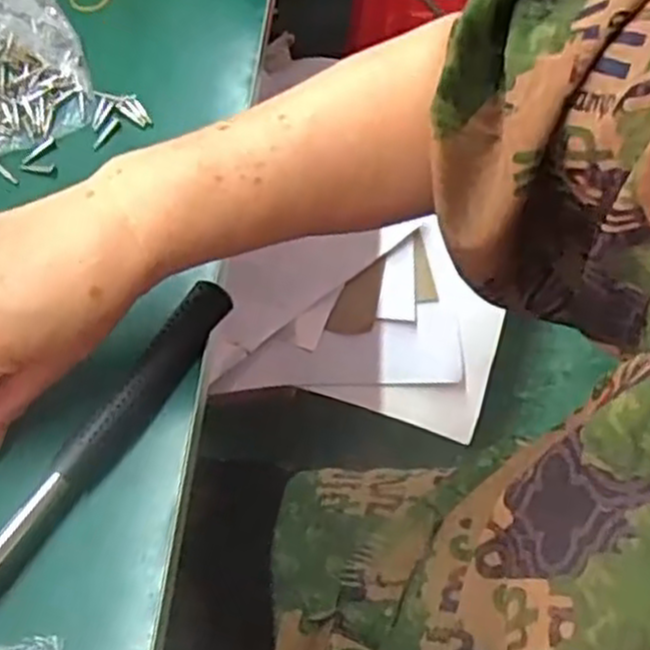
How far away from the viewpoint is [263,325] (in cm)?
92.9

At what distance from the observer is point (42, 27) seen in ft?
1.745

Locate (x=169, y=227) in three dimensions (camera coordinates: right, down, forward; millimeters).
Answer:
(-72, -45, 352)

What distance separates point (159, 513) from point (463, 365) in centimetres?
67.9

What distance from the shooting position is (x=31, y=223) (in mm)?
349

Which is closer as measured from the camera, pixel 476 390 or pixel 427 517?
pixel 427 517

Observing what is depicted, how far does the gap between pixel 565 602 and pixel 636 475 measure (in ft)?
0.170

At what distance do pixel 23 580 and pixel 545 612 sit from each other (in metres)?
0.240

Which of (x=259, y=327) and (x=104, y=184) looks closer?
(x=104, y=184)

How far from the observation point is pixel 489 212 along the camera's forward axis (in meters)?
0.357

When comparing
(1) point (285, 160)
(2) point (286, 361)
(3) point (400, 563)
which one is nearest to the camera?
(1) point (285, 160)

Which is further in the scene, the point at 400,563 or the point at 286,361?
the point at 286,361

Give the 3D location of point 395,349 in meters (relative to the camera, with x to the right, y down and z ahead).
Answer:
(0.086, 0.032, 0.965)

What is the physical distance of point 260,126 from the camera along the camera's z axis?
0.368 m

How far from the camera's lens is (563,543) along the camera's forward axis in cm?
27.8

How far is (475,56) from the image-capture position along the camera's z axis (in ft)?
1.152

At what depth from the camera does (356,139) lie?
14.40 inches

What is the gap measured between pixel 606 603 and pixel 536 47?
22.6 cm

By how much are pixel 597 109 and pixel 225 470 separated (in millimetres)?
374

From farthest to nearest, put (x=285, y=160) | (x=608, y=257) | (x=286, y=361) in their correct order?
(x=286, y=361) → (x=285, y=160) → (x=608, y=257)

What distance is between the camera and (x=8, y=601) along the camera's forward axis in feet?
1.145

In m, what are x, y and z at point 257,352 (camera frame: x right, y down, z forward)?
(-0.082, 0.034, 0.915)

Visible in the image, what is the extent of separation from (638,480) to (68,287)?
24.4cm
